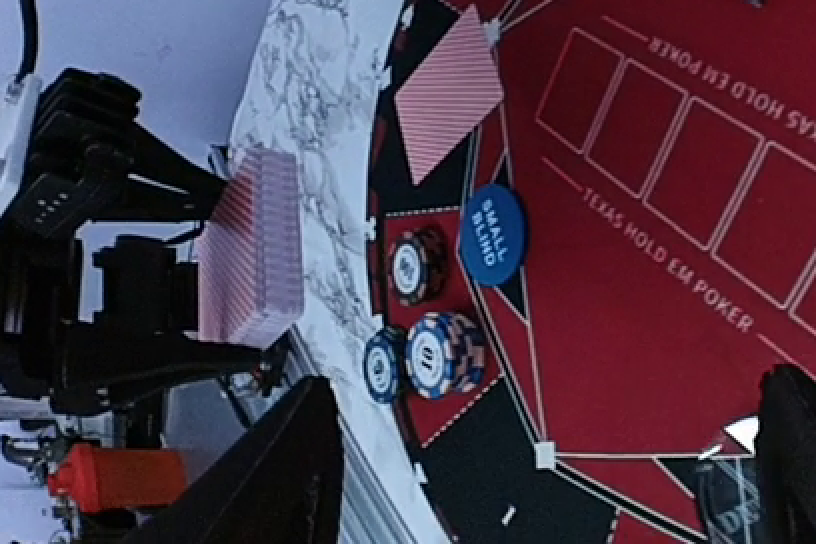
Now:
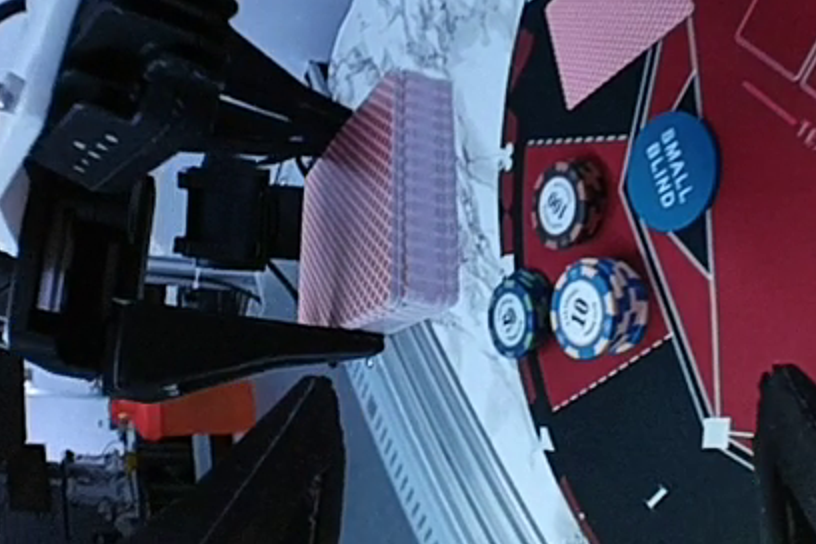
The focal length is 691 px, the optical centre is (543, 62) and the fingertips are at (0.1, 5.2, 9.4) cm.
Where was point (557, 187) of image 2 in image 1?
[405, 252]
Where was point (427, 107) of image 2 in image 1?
[278, 174]
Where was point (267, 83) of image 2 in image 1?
[163, 162]
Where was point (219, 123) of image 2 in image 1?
[129, 195]
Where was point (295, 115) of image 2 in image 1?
[186, 187]
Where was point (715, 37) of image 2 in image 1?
[520, 119]
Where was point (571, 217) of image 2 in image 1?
[417, 278]
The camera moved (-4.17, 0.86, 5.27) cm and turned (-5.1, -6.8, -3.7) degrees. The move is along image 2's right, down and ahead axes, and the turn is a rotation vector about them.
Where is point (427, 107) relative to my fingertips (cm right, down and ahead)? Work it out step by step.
Same point in image 1: (278, 174)
Lens distortion: too large to triangulate
Estimated depth ≈ 17.7 cm
Right of the camera = (x - centre x) * depth / focal length = (427 - 543) * 17.7 / 691 = -3.0 cm
Down from the camera = (y - centre y) * depth / focal length = (107 - 62) * 17.7 / 691 = 1.2 cm
From the fingertips = (right, down, depth) - fingertips = (-3.0, 1.2, 17.7) - (0.1, 5.2, 9.4) = (-3.1, -4.0, 8.3) cm
If I closed now, would that point be between the fingertips? no
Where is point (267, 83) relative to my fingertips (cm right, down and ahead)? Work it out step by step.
Same point in image 1: (163, 162)
Lens distortion: too large to triangulate
Estimated depth ≈ 19.4 cm
Right of the camera ≈ -8.2 cm
Down from the camera ≈ 0.6 cm
From the fingertips = (right, down, depth) - fingertips = (-8.2, 0.6, 19.4) - (0.1, 5.2, 9.4) = (-8.3, -4.6, 10.0) cm
If I closed now, would that point be between the fingertips? no
